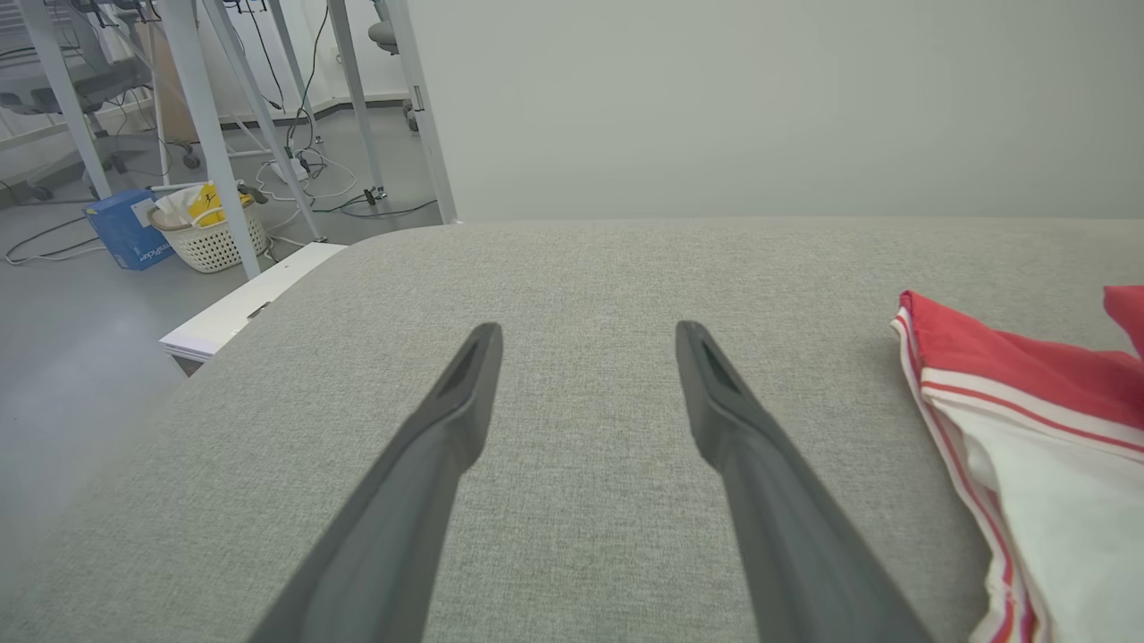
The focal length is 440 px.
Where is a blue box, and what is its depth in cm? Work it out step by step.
Location: (137, 244)
Edge pixels: (115, 195), (146, 267)
Apparent span = sqrt((146 - 115)^2 + (267 - 195)^2) = 78 px
True span: about 22.8 cm
Distance from the camera = focal length * true span / apparent span = 440 * 22.8 / 78 = 128.6 cm
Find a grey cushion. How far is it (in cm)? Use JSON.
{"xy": [590, 556], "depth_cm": 17.9}
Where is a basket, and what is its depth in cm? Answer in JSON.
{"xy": [204, 246], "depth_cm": 120.1}
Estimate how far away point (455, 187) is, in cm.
72.1
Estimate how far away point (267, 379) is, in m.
0.290
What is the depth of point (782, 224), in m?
0.405
